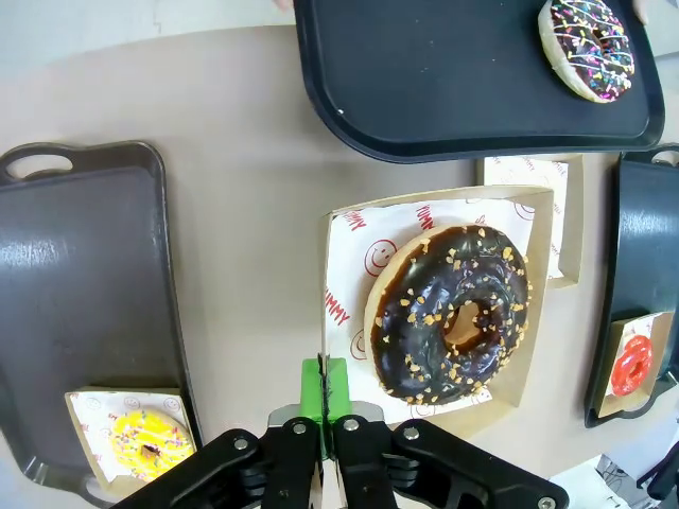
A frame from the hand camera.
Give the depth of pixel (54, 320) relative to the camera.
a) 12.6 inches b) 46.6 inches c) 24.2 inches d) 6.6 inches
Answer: a
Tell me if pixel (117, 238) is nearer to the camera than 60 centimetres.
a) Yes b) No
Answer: a
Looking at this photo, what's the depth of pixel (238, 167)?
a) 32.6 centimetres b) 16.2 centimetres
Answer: a
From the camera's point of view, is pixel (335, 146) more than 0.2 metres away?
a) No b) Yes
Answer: b
